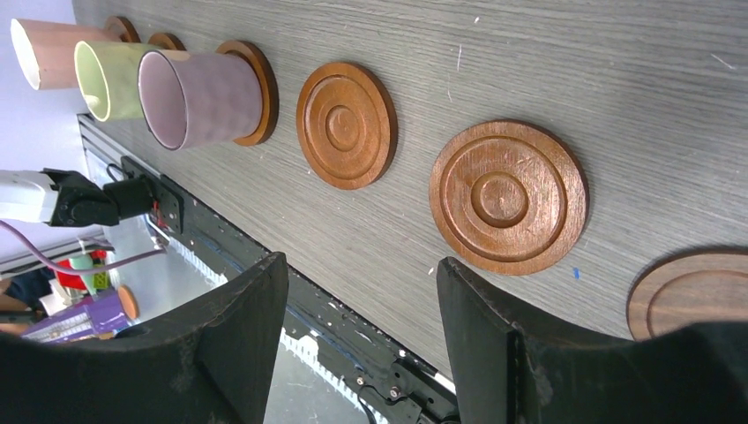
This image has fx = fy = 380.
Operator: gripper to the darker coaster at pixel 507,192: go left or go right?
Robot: right
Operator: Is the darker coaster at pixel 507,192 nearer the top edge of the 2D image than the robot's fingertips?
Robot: yes
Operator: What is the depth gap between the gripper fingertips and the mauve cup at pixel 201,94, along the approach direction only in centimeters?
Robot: ~21.3 cm
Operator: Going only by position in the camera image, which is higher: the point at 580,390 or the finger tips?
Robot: the finger tips
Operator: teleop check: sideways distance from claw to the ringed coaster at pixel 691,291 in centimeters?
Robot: right by 18.4 cm
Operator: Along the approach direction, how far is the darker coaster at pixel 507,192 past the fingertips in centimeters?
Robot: ~9.7 cm
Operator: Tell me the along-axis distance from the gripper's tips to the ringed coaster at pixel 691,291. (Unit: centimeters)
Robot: ~2.1 cm
